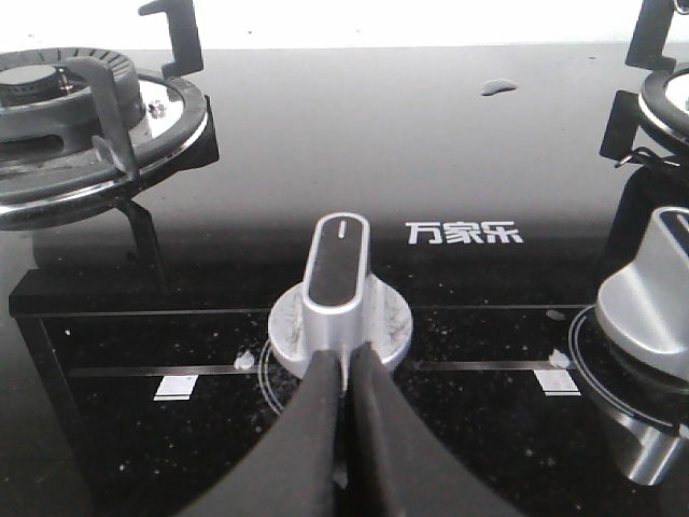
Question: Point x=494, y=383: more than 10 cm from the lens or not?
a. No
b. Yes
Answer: b

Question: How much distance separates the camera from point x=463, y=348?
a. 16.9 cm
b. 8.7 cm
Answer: a

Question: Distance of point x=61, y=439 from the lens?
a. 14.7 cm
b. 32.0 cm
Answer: a

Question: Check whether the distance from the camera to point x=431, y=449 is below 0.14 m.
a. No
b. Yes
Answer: b

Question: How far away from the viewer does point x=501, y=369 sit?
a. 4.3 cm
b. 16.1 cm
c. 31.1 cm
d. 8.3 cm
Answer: b

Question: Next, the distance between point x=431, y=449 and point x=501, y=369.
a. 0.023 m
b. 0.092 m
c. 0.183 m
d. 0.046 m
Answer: b

